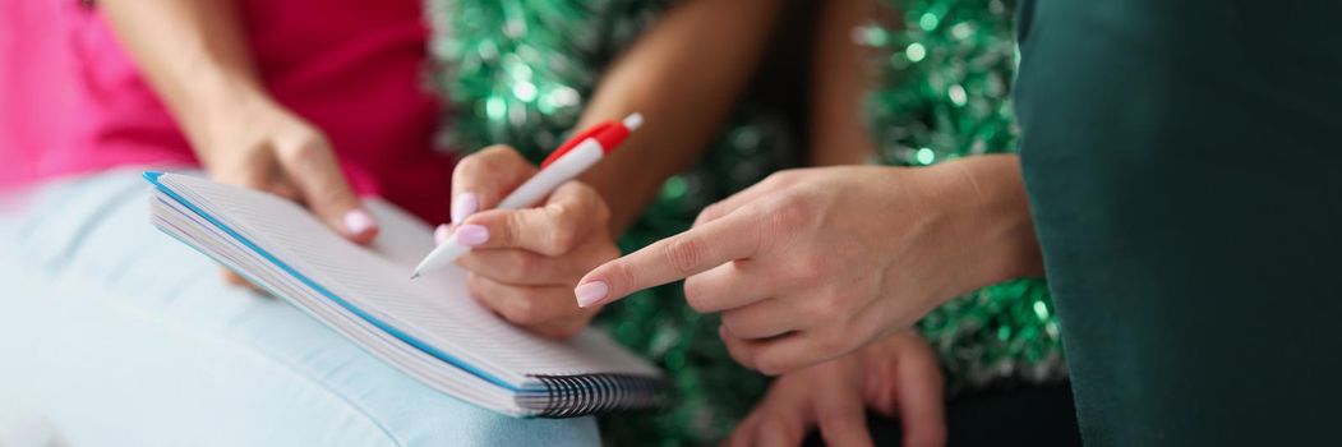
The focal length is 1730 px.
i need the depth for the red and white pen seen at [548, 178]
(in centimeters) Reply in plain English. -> Maybe 84.6 cm.
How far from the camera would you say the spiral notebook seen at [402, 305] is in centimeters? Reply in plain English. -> 76.6 cm, roughly.
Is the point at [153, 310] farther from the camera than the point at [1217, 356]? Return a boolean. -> true
